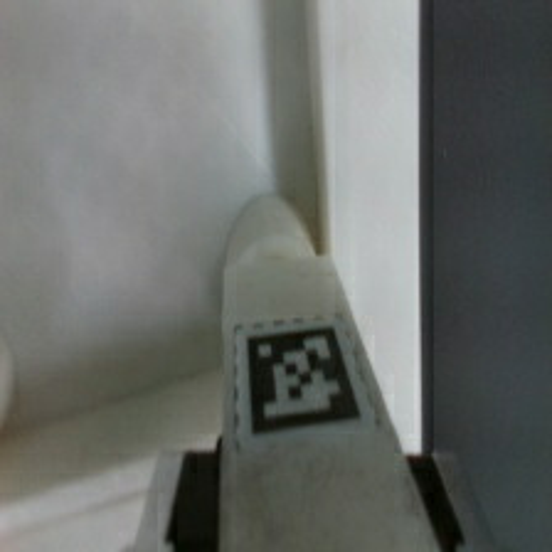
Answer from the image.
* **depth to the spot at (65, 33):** 12.4 cm.
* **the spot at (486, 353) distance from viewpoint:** 16.4 cm.
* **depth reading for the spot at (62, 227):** 13.7 cm.
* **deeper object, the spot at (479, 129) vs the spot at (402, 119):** The spot at (479, 129).
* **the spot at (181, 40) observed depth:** 12.7 cm.
